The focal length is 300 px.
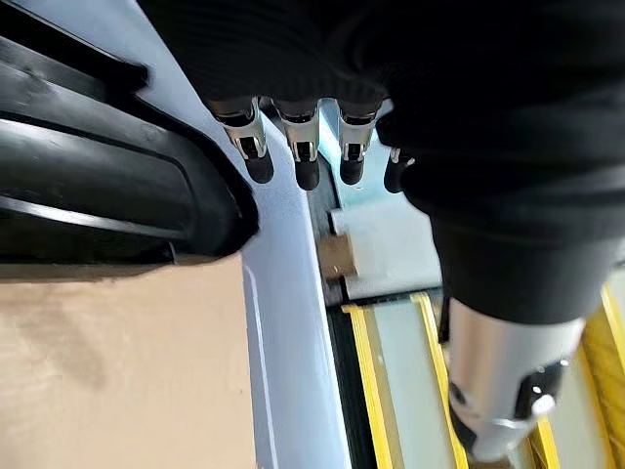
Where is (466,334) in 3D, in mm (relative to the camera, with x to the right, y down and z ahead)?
(31, 17, 65)

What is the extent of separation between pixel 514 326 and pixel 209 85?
99 millimetres

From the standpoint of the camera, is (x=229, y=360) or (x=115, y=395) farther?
(x=229, y=360)

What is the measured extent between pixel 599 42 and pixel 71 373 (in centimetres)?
18.7

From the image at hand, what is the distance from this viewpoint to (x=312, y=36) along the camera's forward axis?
0.203 ft

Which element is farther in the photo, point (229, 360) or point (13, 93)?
point (229, 360)

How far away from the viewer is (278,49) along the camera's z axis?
0.069 m

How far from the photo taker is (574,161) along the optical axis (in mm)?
43

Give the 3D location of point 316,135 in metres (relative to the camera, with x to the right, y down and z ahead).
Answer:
(-0.001, -0.066, 0.172)

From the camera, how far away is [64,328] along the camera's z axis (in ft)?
0.442

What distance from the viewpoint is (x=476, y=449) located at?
0.074 m

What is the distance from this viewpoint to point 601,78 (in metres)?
0.038

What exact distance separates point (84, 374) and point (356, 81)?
0.162 metres

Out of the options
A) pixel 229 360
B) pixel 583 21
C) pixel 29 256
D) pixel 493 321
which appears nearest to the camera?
pixel 583 21

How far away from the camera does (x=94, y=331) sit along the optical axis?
145 mm

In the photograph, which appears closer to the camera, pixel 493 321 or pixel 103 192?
pixel 493 321

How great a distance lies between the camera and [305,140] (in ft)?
0.558

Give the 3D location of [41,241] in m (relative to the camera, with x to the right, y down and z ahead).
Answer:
(-0.126, -0.005, 0.139)

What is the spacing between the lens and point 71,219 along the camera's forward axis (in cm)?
15.3

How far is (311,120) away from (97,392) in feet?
0.542

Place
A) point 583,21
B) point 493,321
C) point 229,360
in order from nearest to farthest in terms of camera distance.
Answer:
point 583,21 < point 493,321 < point 229,360

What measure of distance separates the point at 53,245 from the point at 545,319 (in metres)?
0.186

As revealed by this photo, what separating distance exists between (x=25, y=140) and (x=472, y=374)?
20.6cm
